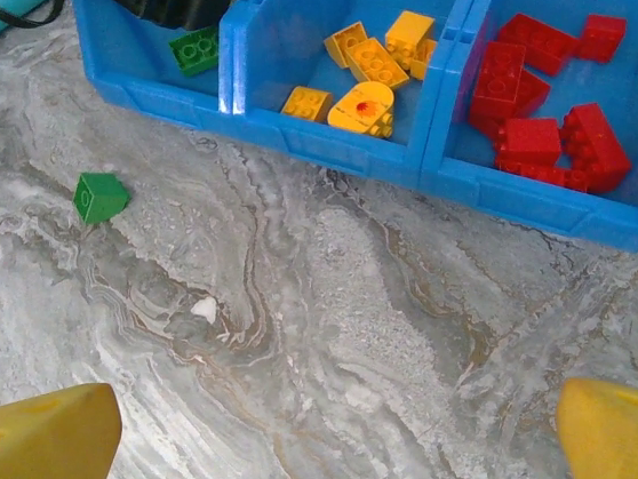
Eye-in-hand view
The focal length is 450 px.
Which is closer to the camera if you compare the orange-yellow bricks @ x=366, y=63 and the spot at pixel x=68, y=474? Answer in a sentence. Between the orange-yellow bricks @ x=366, y=63 and the spot at pixel x=68, y=474, the one that comes first in depth is the spot at pixel x=68, y=474.
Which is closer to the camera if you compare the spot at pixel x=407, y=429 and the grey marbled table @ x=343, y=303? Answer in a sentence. Between the spot at pixel x=407, y=429 and the grey marbled table @ x=343, y=303, the one that comes first in depth is the spot at pixel x=407, y=429.
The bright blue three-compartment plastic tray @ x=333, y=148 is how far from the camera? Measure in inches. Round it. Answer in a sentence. The distance between the lens and the bright blue three-compartment plastic tray @ x=333, y=148 is 13 inches.
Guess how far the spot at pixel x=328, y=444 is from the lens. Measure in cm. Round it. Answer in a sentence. In this image, the depth of the spot at pixel x=328, y=444 is roughly 29 centimeters.
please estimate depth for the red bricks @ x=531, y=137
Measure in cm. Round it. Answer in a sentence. The distance between the lens and the red bricks @ x=531, y=137 is 33 centimeters.
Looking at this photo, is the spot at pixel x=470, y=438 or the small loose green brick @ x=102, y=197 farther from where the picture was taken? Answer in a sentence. Ranking the spot at pixel x=470, y=438 and the small loose green brick @ x=102, y=197 by depth, the farther comes out as the small loose green brick @ x=102, y=197.
